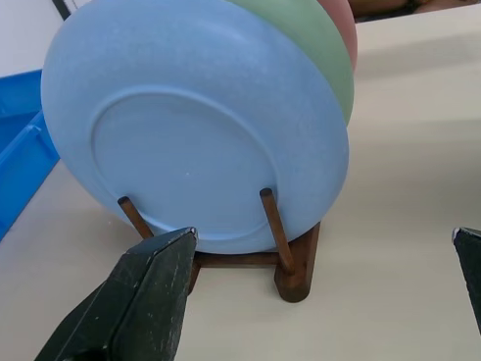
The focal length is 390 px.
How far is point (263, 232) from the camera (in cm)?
25.2
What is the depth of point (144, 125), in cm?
19.7
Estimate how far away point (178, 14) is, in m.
0.165
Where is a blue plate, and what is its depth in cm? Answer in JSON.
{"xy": [182, 106], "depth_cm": 18.4}
